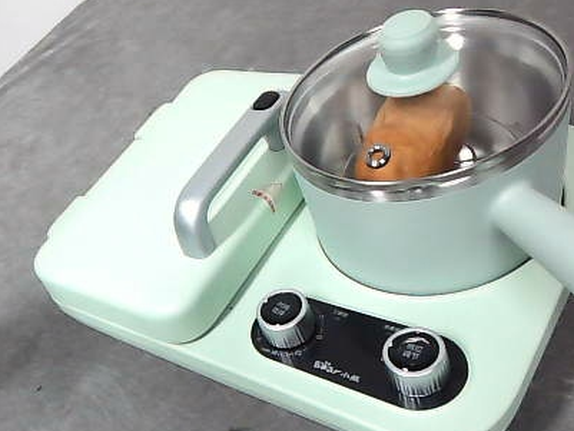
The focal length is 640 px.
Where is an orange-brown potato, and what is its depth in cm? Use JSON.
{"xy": [422, 131], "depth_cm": 36.1}
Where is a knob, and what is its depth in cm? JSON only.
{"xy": [285, 318], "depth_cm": 39.0}
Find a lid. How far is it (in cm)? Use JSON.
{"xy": [511, 68], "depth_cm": 37.3}
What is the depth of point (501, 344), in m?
0.352
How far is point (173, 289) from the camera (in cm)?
42.0
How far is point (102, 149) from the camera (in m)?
0.734
